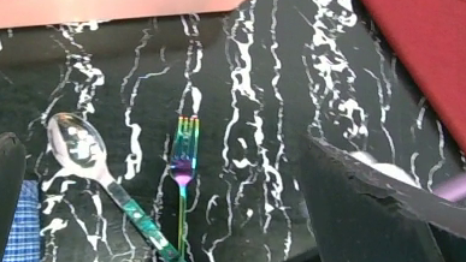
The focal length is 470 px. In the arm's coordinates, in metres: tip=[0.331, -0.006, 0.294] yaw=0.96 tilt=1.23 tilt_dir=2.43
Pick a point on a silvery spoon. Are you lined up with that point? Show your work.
Silvery spoon: at (78, 143)
Going straight down, the gripper lands at: (78, 216)
Error right in the picture: about -0.006 m
Error up in the picture: about 0.058 m
Picture right, in the arm's axes = (cos(yaw), sin(yaw)) = (cos(0.96), sin(0.96)) = (0.574, 0.819)
Picture up, in the arm's axes = (-sin(yaw), cos(yaw)) = (-0.819, 0.574)
Move = error right * picture right + error up * picture up = -0.006 * (0.574, 0.819) + 0.058 * (-0.819, 0.574) = (-0.051, 0.028) m
New position = tip + move = (0.331, -0.006) + (-0.051, 0.028) = (0.280, 0.022) m
Length of the move = sqrt((-0.051)^2 + 0.028^2) = 0.058 m
Lined up (within 0.02 m)? 0.058 >= 0.02, so no
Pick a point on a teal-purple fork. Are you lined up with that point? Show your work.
Teal-purple fork: at (184, 156)
Going straight down, the gripper lands at: (78, 216)
Error right in the picture: about 0.096 m
Error up in the picture: about 0.058 m
Picture right, in the arm's axes = (cos(yaw), sin(yaw)) = (cos(0.96), sin(0.96)) = (0.574, 0.819)
Picture up, in the arm's axes = (-sin(yaw), cos(yaw)) = (-0.819, 0.574)
Move = error right * picture right + error up * picture up = 0.096 * (0.574, 0.819) + 0.058 * (-0.819, 0.574) = (0.008, 0.112) m
New position = tip + move = (0.331, -0.006) + (0.008, 0.112) = (0.339, 0.106) m
Length of the move = sqrt(0.008^2 + 0.112^2) = 0.112 m
Lined up (within 0.02 m)? 0.112 >= 0.02, so no
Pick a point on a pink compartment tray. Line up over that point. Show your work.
Pink compartment tray: at (121, 5)
Going straight down, the gripper lands at: (78, 216)
Error right in the picture: about 0.020 m
Error up in the picture: about 0.186 m
Picture right, in the arm's axes = (cos(yaw), sin(yaw)) = (cos(0.96), sin(0.96)) = (0.574, 0.819)
Picture up, in the arm's axes = (-sin(yaw), cos(yaw)) = (-0.819, 0.574)
Move = error right * picture right + error up * picture up = 0.020 * (0.574, 0.819) + 0.186 * (-0.819, 0.574) = (-0.141, 0.123) m
New position = tip + move = (0.331, -0.006) + (-0.141, 0.123) = (0.190, 0.117) m
Length of the move = sqrt((-0.141)^2 + 0.123^2) = 0.187 m
Lined up before the move (within 0.02 m)? 0.187 >= 0.02, so no
